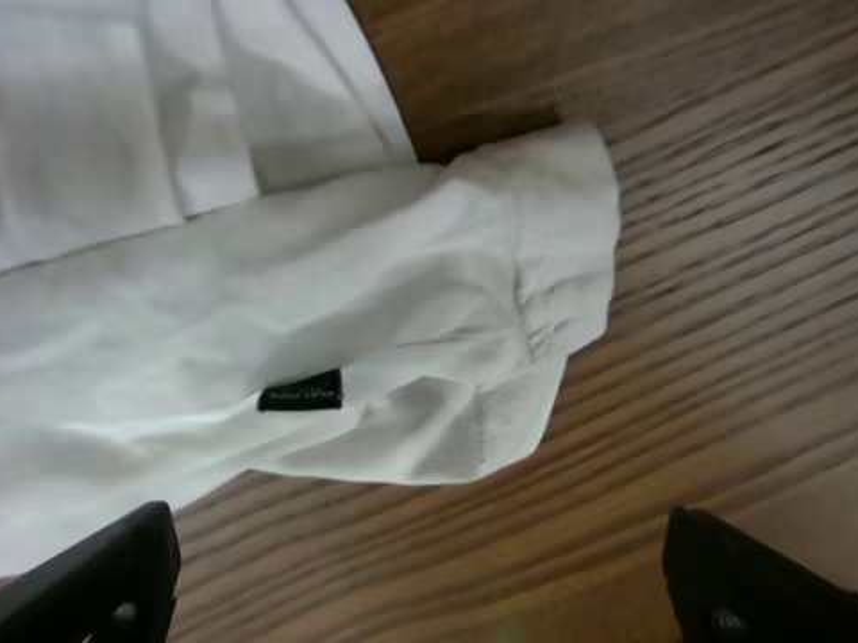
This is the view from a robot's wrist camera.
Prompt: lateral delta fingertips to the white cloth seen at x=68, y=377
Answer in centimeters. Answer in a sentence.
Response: The side-to-side move that centers the gripper on the white cloth seen at x=68, y=377 is 6.7 centimeters to the left.

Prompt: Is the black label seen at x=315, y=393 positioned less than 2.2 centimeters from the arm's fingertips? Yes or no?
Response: no

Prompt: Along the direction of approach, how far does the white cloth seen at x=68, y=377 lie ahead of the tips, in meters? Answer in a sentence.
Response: The along-axis distance from the fingertips to the white cloth seen at x=68, y=377 works out to 0.020 meters.

